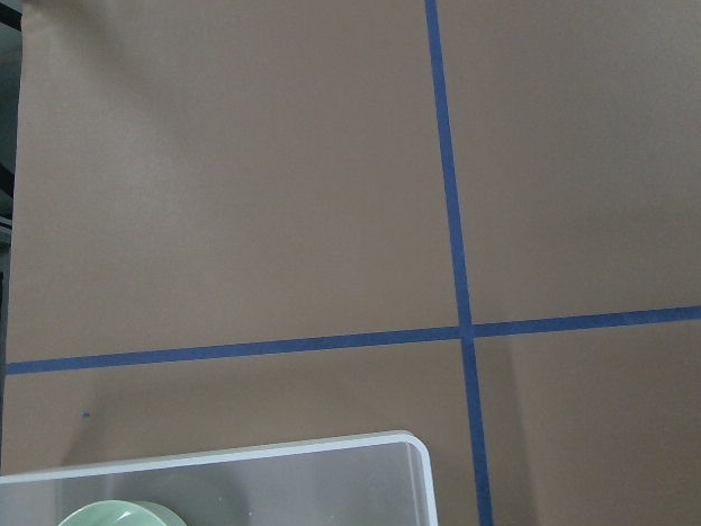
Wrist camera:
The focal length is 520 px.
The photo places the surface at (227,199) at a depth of 18.0 inches.
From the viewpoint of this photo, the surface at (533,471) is 15.0 inches away.
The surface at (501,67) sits 17.6 inches from the camera.
